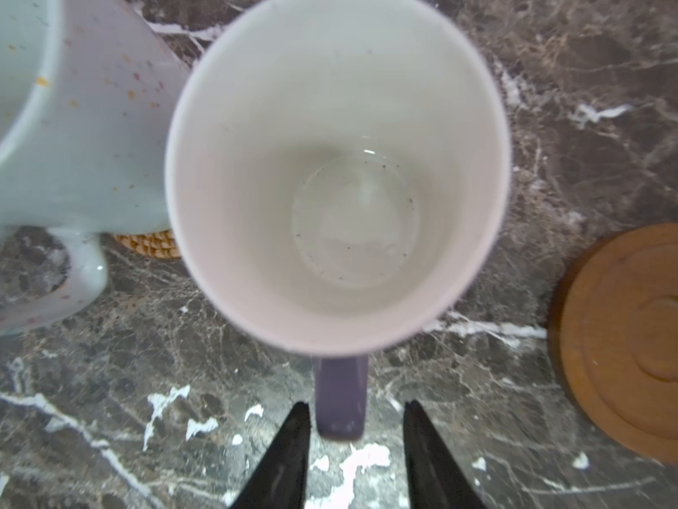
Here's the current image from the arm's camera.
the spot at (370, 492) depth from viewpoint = 16 centimeters
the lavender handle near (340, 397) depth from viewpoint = 8 centimeters
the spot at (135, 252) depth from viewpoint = 18 centimeters
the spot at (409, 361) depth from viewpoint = 16 centimeters
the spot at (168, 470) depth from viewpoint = 18 centimeters
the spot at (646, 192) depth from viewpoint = 14 centimeters
